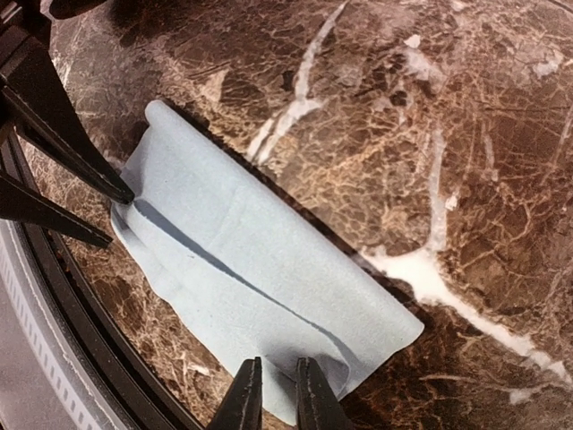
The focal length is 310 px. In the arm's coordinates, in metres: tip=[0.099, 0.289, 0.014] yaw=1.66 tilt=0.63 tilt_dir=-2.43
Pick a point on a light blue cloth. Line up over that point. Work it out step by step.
Light blue cloth: at (255, 282)
Going straight down, the gripper lands at: (279, 371)
Offset right in the image ≈ -0.010 m
Offset up in the image ≈ 0.029 m
Image right, in the arm's axes = (cos(yaw), sin(yaw)) = (cos(1.66), sin(1.66)) = (-0.089, 0.996)
Image up, in the arm's axes = (-sin(yaw), cos(yaw)) = (-0.996, -0.089)
Move = offset right × image right + offset up × image up = -0.010 × (-0.089, 0.996) + 0.029 × (-0.996, -0.089) = (-0.028, -0.013) m
New position = tip + move = (0.099, 0.289) + (-0.028, -0.013) = (0.071, 0.276) m
Length of the move = √((-0.028)² + (-0.013)²) = 0.031 m
Lined up before moving (within 0.02 m)? 0.031 ≥ 0.02, so no
